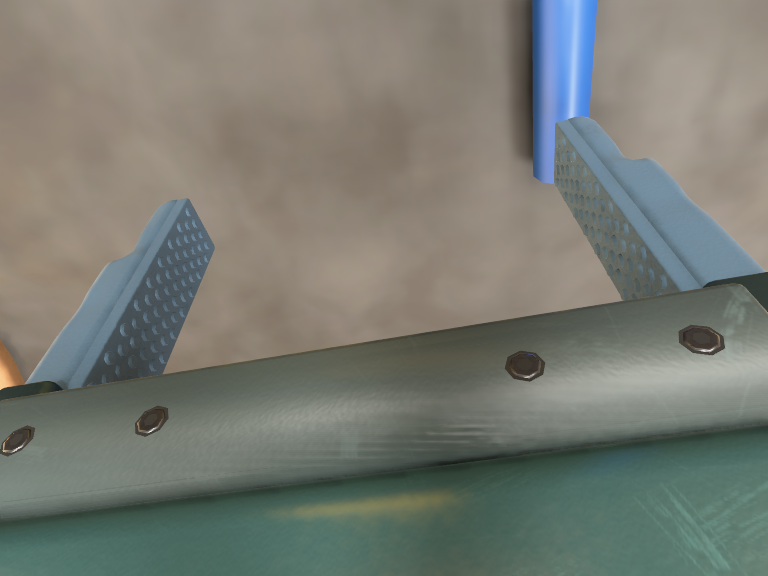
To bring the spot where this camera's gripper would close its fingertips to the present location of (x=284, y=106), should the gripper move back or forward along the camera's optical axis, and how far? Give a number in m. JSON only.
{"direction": "forward", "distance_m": 0.033}

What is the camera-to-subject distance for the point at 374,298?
0.247 m

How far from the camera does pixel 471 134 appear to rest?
19.1 cm

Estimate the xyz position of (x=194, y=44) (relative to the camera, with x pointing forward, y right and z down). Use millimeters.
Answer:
(168, -66, -85)

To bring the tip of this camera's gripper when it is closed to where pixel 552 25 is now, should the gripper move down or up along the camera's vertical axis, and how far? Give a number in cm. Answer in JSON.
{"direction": "up", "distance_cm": 5.1}

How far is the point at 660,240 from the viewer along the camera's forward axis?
3.58 inches

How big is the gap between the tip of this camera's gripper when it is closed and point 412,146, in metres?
0.054

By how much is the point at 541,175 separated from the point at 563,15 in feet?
0.184

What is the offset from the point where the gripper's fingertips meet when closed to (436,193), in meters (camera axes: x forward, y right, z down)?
(0.059, 0.027, -0.010)

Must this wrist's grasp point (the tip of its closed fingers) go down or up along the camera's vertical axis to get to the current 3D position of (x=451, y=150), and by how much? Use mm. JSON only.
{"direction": "up", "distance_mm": 25}

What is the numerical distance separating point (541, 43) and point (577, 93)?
0.021 m

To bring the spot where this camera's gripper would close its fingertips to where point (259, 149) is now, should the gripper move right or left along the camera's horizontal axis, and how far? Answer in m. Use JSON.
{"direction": "left", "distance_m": 0.046}

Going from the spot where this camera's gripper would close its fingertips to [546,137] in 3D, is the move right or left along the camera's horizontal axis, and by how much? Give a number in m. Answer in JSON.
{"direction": "right", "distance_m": 0.063}

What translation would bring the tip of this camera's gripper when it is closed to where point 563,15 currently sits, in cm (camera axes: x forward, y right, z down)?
(-0.3, 5.9, -5.3)

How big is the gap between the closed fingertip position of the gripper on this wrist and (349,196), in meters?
0.060

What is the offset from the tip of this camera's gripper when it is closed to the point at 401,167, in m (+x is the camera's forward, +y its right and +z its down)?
(0.050, 0.011, -0.019)

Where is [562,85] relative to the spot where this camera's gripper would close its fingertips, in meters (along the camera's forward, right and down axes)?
(0.011, 0.064, -0.037)

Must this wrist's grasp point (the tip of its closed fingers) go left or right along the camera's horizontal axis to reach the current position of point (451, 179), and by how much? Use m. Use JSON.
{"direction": "right", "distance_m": 0.033}

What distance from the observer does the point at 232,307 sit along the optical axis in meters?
0.249

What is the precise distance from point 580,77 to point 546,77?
0.011 metres
